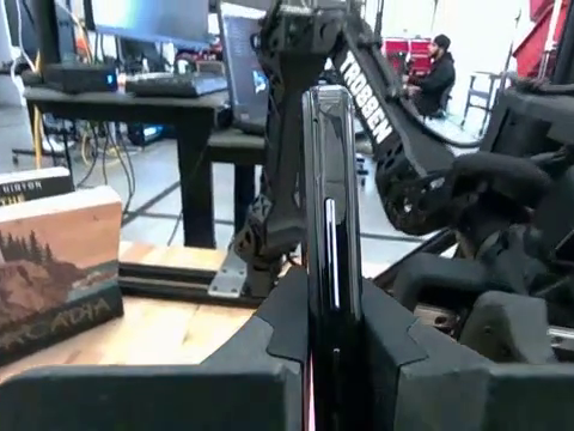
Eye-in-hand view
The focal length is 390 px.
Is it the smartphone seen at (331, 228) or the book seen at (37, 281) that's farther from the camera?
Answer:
book
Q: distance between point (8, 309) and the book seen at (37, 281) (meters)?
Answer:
0.045
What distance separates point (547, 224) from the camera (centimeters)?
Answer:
20.9
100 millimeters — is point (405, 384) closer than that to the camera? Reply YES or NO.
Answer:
YES
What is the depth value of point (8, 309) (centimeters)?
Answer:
46.1
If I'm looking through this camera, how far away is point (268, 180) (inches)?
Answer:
20.5
